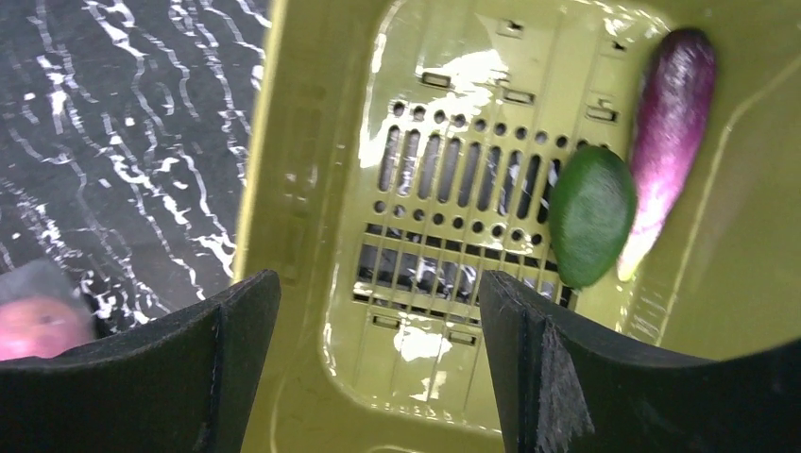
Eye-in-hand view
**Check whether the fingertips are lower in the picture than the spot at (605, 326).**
no

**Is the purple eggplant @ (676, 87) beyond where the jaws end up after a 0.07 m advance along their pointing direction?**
yes

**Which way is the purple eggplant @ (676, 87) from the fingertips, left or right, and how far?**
right by 18.8 cm

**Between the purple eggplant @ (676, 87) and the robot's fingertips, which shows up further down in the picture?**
the robot's fingertips

